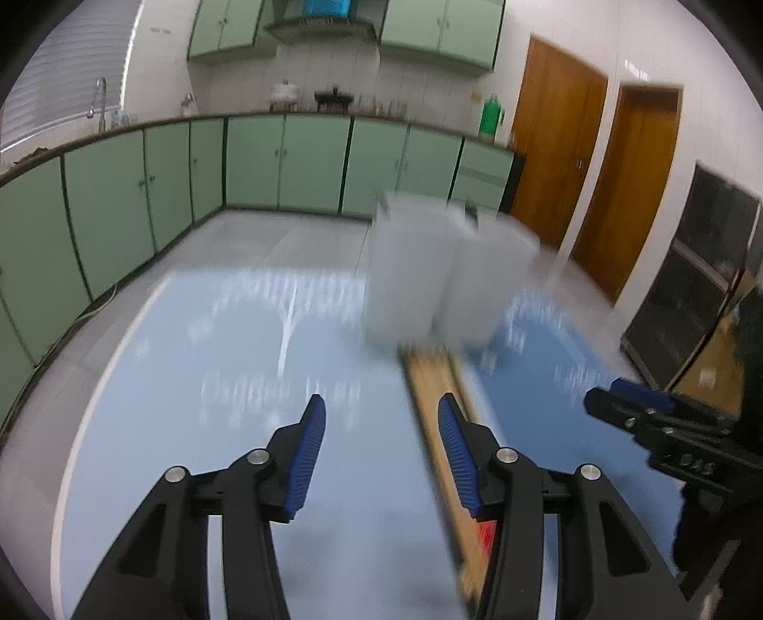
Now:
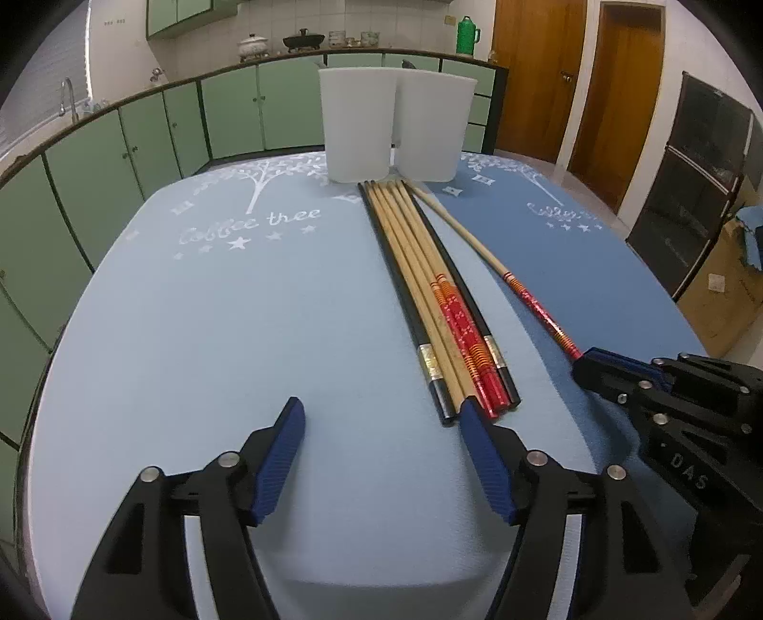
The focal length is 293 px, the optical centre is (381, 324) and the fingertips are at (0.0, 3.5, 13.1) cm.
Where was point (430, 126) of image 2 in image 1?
[481, 294]
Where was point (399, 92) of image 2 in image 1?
[457, 257]
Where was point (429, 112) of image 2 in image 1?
[483, 280]
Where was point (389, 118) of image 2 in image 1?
[442, 281]
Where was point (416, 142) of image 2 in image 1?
[463, 306]
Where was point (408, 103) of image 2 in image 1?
[464, 269]
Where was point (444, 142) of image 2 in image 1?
[490, 309]
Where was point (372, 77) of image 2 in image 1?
[436, 239]
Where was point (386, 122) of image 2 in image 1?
[438, 284]
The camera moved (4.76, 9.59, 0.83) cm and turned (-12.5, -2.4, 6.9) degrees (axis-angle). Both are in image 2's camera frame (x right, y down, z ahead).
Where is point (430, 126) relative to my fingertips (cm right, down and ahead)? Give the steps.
Same point in image 1: (481, 294)
Lens distortion: too large to triangulate
Estimated depth ~ 23.2 cm
Right of the camera ~ 4.8 cm
Down from the camera ~ -19.0 cm
From the fingertips = (right, down, depth) - fingertips = (4.8, -19.0, 23.2) - (0.0, 3.5, 13.1) = (4.8, -22.5, 10.1) cm
If I closed now, would that point be between the fingertips? no
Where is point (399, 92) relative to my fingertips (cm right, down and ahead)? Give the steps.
Same point in image 1: (457, 257)
Lens distortion: too large to triangulate
Estimated depth ~ 20.3 cm
Right of the camera ~ 1.7 cm
Down from the camera ~ -20.9 cm
From the fingertips = (right, down, depth) - fingertips = (1.7, -20.9, 20.3) - (0.0, 3.5, 13.1) = (1.7, -24.4, 7.2) cm
If I closed now, would that point be between the fingertips? no
